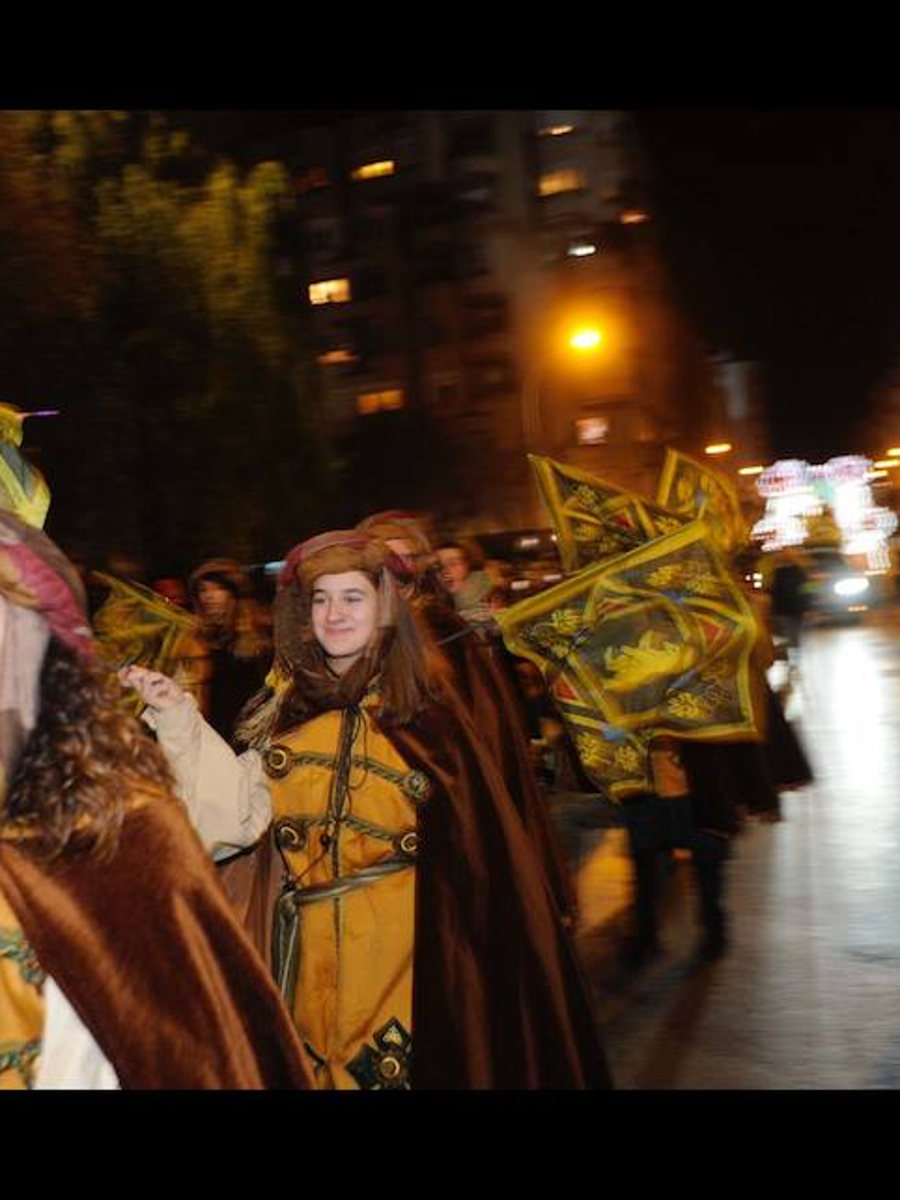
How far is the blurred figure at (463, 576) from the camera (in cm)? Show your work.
Opposite edges: (444, 544), (489, 617)
Physical span ≈ 36.6 cm
Apparent span = √((489 - 444)² + (617 - 544)²) = 86 px
Focal length ≈ 1260 px
Distance from the camera = focal length × physical span / apparent span = 1260 × 36.6 / 86 = 536.2 cm
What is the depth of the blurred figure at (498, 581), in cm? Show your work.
Opposite edges: (491, 559), (505, 608)
Physical span ≈ 24.2 cm
Apparent span = √((505 - 491)² + (608 - 559)²) = 51 px
Distance from the camera = focal length × physical span / apparent span = 1260 × 24.2 / 51 = 597.9 cm
